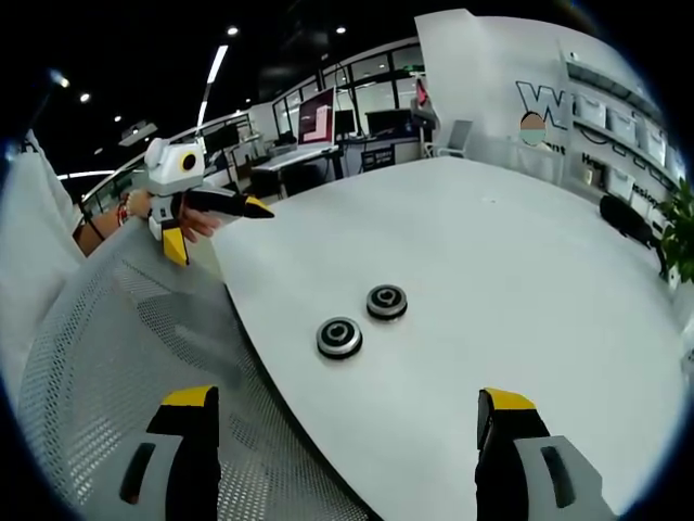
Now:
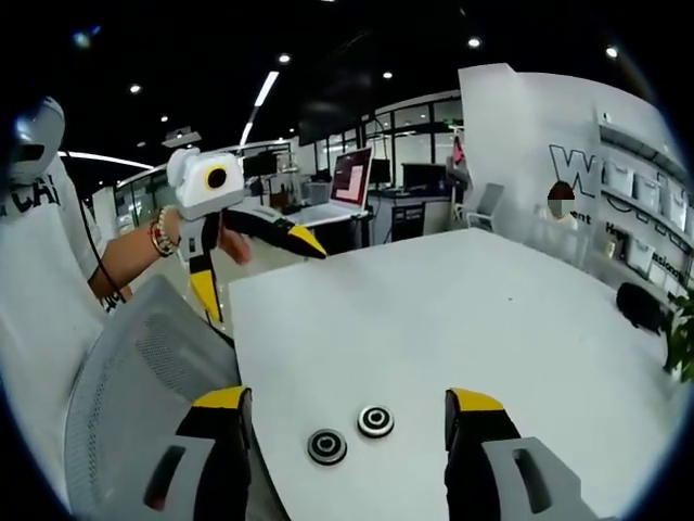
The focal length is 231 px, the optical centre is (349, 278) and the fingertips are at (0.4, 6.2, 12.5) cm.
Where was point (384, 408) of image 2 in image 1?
[393, 287]
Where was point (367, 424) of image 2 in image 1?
[377, 304]
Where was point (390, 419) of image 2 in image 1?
[402, 297]
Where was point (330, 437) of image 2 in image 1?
[341, 324]
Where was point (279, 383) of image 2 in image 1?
[273, 296]
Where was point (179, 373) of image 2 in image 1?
[163, 319]
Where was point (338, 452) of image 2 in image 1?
[352, 340]
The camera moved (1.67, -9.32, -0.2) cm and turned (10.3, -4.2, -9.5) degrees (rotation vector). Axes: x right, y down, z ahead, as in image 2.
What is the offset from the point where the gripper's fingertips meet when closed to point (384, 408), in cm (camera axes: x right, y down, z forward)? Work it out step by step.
Same point in image 1: (393, 287)
Lens distortion: too large to triangulate
Depth by eye ≈ 24.3 cm
Right of the camera ≈ 4.2 cm
Down from the camera ≈ 15.5 cm
From the fingertips = (right, down, depth) - fingertips = (4.2, 15.5, 24.3) - (0.4, 6.2, 12.5) = (3.8, 9.3, 11.8) cm
Between the fingers? no
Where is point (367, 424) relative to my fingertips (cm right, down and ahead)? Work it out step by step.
Same point in image 1: (377, 304)
Lens distortion: too large to triangulate
Depth by eye ≈ 22.5 cm
Right of the camera ≈ 2.0 cm
Down from the camera ≈ 16.7 cm
From the fingertips = (right, down, depth) - fingertips = (2.0, 16.7, 22.5) - (0.4, 6.2, 12.5) = (1.6, 10.5, 10.0) cm
Between the fingers? no
